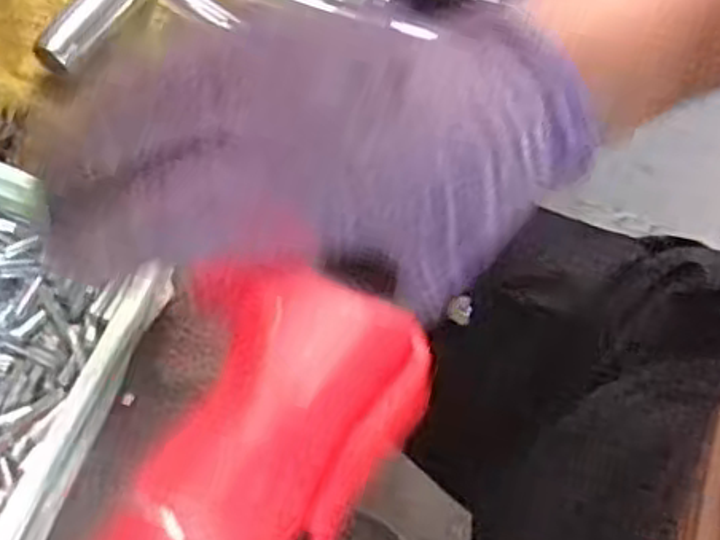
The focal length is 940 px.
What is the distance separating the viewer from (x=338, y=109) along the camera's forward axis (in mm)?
224

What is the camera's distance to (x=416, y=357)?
0.712 feet

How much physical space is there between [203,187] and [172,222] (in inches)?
0.42

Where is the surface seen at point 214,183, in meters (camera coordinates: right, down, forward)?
(-0.034, -0.020, 0.215)

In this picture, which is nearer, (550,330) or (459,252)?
(459,252)

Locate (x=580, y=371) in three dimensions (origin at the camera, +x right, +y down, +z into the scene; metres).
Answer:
(0.111, 0.051, 0.502)

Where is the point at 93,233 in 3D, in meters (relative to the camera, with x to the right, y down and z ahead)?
(-0.063, -0.009, 0.215)

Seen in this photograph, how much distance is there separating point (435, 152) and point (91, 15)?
0.260 m

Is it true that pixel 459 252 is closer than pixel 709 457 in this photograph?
Yes

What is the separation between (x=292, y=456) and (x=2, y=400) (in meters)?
0.193

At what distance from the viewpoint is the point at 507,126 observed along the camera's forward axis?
25.1 centimetres

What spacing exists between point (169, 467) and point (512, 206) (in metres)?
0.115

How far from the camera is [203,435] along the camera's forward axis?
0.208 metres

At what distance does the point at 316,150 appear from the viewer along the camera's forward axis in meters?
0.218

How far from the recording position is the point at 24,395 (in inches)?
14.07

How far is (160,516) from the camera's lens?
186 mm

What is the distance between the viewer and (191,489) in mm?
202

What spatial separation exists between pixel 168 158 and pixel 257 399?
0.059 metres

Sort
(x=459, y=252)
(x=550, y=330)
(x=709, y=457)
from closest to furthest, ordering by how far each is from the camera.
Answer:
(x=459, y=252), (x=709, y=457), (x=550, y=330)

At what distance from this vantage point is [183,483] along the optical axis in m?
0.203

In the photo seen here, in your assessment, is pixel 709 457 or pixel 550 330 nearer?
pixel 709 457

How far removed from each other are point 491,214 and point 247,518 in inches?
4.09

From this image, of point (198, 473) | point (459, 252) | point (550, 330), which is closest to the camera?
point (198, 473)
